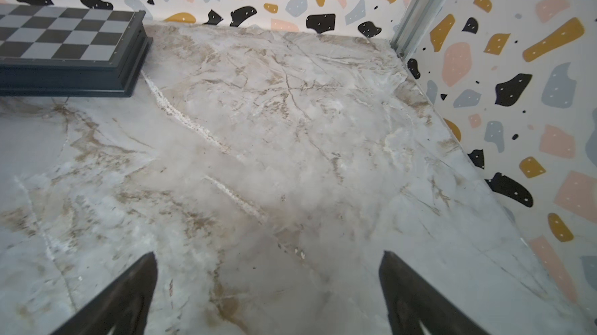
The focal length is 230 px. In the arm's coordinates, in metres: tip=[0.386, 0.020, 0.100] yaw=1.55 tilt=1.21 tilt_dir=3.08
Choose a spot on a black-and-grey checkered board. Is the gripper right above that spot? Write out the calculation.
Black-and-grey checkered board: pixel (8, 30)
Going straight down, the gripper lands at: (254, 300)
Error right in the image ~ -0.287 m
Error up in the image ~ 0.230 m
Image right, in the arm's axes = (cos(yaw), sin(yaw)) = (cos(1.55), sin(1.55)) = (0.021, 1.000)
Image up, in the arm's axes = (-sin(yaw), cos(yaw)) = (-1.000, 0.021)
Move = error right * image right + error up * image up = -0.287 * (0.021, 1.000) + 0.230 * (-1.000, 0.021) = (-0.236, -0.282) m
Target = tip + move = (0.386, 0.020) + (-0.236, -0.282) = (0.150, -0.262) m
Distance to move = sqrt((-0.236)**2 + (-0.282)**2) = 0.368 m
Lined up (within 0.02 m)? 0.368 >= 0.02, so no
